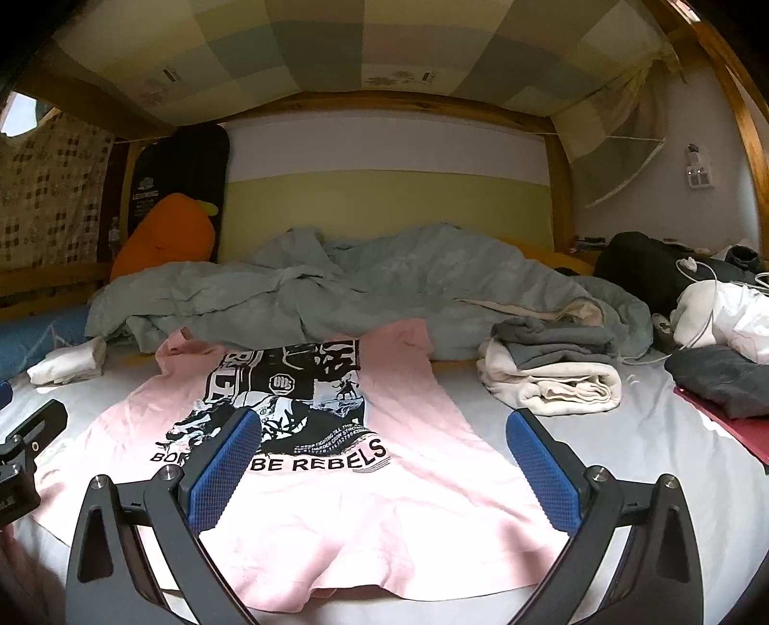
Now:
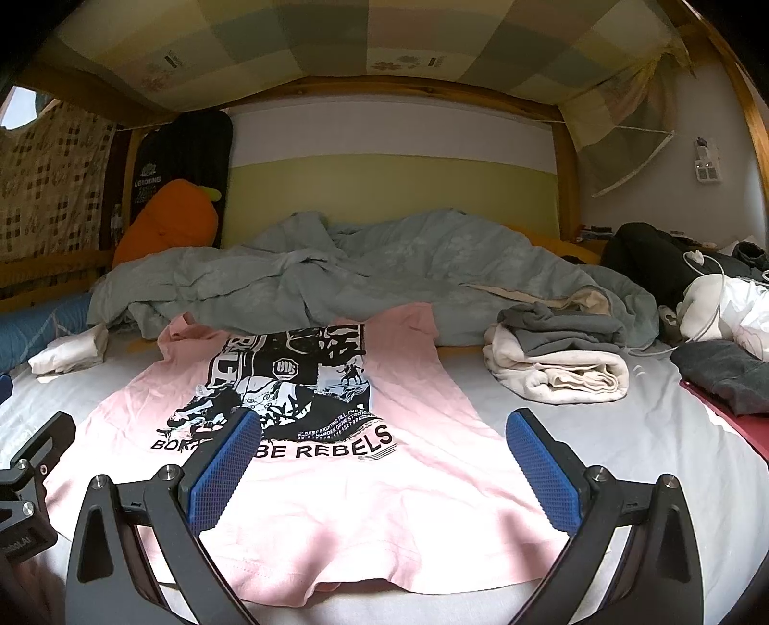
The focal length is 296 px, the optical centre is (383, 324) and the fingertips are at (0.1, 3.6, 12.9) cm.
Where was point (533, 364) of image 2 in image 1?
[525, 377]
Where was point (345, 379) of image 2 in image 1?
[341, 394]
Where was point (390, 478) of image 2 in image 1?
[384, 489]
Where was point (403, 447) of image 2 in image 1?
[396, 460]
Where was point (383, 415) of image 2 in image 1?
[377, 429]
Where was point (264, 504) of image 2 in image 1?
[261, 514]
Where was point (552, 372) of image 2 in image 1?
[544, 384]
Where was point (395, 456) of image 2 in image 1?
[389, 469]
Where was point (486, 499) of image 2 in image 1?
[476, 509]
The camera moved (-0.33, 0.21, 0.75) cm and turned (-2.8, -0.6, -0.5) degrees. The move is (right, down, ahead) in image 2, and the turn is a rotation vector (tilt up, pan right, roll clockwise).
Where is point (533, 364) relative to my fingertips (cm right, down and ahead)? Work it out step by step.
In image 1: (525, 377)
Lens distortion: too large to triangulate
Depth by eye ≈ 32.0 cm
Right of the camera ≈ 17.9 cm
Down from the camera ≈ 4.7 cm
Offset = (right, down, depth) - fingertips = (17.9, 4.7, 32.0) - (0.1, 3.6, 12.9) = (17.8, 1.1, 19.1) cm
Between the fingers? no
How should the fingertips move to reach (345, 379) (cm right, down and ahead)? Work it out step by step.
In image 1: (341, 394)
Lens distortion: small
With the camera's turn undone = (341, 394) rotated by (2.8, 0.6, 0.5) degrees = (344, 378)
Shift in x = 344 - 345 = -1 px, too small to triangulate
Depth by eye ≈ 37.3 cm
Right of the camera = (x - centre x) × depth / focal length = (345 - 383) × 37.3 / 296 = -4.8 cm
Down from the camera = (y - centre y) × depth / focal length = (379 - 324) × 37.3 / 296 = 6.9 cm
Offset = (right, down, depth) - fingertips = (-4.8, 6.9, 37.3) - (0.1, 3.6, 12.9) = (-4.9, 3.3, 24.4) cm
Between the fingers? no
